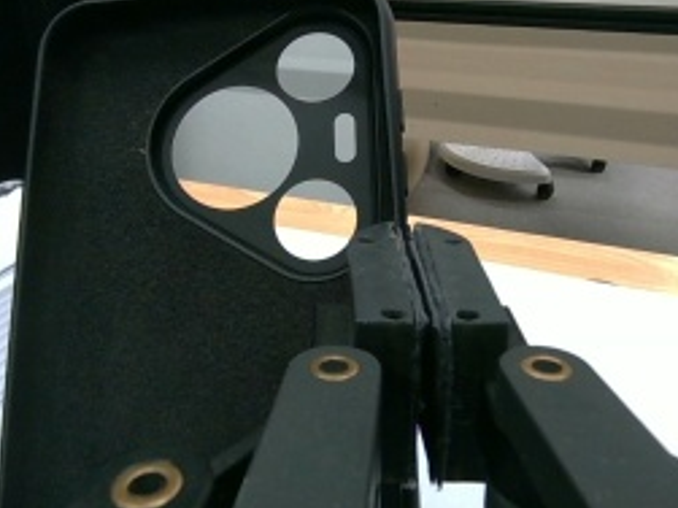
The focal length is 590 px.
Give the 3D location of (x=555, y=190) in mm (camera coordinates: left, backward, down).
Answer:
(-732, -1963, -216)

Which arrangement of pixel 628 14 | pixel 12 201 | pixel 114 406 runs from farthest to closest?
pixel 628 14
pixel 12 201
pixel 114 406

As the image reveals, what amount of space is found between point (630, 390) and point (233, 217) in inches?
12.13

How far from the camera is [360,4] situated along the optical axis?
10.6 centimetres

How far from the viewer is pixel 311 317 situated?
96mm

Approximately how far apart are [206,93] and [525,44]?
4.485 ft

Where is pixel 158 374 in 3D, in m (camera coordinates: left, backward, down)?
(0.028, -0.094, 0.019)

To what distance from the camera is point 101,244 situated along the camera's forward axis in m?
0.099

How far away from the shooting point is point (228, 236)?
9.9 cm

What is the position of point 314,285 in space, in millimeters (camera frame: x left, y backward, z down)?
(4, -97, 5)

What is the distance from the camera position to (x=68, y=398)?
93 mm

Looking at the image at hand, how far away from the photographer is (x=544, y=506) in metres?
0.063

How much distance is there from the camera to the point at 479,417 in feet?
0.259

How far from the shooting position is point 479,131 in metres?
1.486

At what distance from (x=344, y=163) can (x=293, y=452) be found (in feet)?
0.190

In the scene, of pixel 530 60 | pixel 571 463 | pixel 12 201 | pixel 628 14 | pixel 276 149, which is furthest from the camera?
pixel 276 149

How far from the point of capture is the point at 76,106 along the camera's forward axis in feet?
0.355

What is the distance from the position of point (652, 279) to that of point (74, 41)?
0.466 m

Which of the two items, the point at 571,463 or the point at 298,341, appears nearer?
the point at 571,463

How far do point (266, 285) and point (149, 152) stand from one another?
1.38 inches

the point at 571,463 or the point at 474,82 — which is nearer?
the point at 571,463

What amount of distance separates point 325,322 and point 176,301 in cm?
2.6
